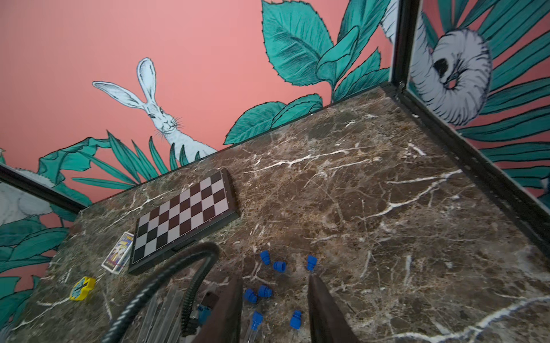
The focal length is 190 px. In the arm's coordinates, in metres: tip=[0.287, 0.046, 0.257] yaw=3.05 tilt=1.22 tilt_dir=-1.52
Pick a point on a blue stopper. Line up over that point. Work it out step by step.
Blue stopper: at (279, 266)
Going straight down, the gripper lands at: (336, 335)
Error right in the picture ~ -0.076 m
Error up in the picture ~ 0.089 m
Picture right, in the arm's axes = (cos(yaw), sin(yaw)) = (cos(3.05), sin(3.05)) = (-0.996, 0.091)
Picture up, in the arm's axes = (-sin(yaw), cos(yaw)) = (-0.091, -0.996)
Move = error right * picture right + error up * picture up = -0.076 * (-0.996, 0.091) + 0.089 * (-0.091, -0.996) = (0.068, -0.096) m
Target = tip + move = (0.287, 0.046) + (0.068, -0.096) = (0.355, -0.050) m
Distance to move = sqrt(0.068**2 + (-0.096)**2) = 0.118 m
Lined up to begin with (within 0.02 m)? 0.118 >= 0.02, so no
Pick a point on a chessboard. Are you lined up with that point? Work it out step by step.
Chessboard: at (201, 210)
Going straight down, the gripper lands at: (336, 335)
Error right in the picture ~ -0.265 m
Error up in the picture ~ 0.225 m
Picture right, in the arm's axes = (cos(yaw), sin(yaw)) = (cos(3.05), sin(3.05)) = (-0.996, 0.091)
Picture up, in the arm's axes = (-sin(yaw), cos(yaw)) = (-0.091, -0.996)
Move = error right * picture right + error up * picture up = -0.265 * (-0.996, 0.091) + 0.225 * (-0.091, -0.996) = (0.243, -0.248) m
Target = tip + move = (0.287, 0.046) + (0.243, -0.248) = (0.530, -0.202) m
Distance to move = sqrt(0.243**2 + (-0.248)**2) = 0.347 m
Lined up (within 0.02 m)? 0.347 >= 0.02, so no
